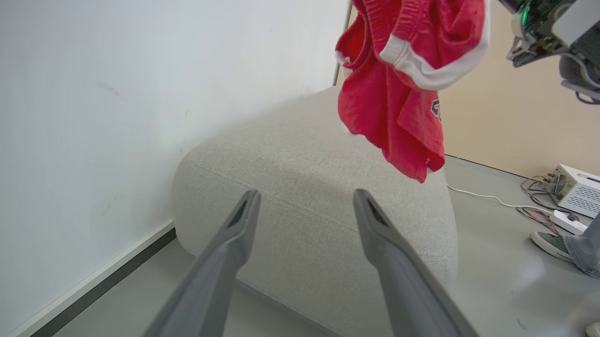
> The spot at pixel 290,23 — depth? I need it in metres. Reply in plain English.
Relative to the camera, the spot at pixel 290,23 sits at a depth of 0.832 m.
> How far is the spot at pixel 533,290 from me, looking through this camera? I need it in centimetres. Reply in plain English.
The distance from the camera to the spot at pixel 533,290 is 67.5 cm.
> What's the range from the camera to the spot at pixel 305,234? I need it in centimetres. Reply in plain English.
The spot at pixel 305,234 lies at roughly 36.5 cm from the camera.
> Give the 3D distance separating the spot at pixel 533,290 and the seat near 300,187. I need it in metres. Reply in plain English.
The seat near 300,187 lies at a distance from the spot at pixel 533,290 of about 0.851 m.
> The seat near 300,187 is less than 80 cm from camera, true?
Yes.
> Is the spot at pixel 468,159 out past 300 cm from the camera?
No.
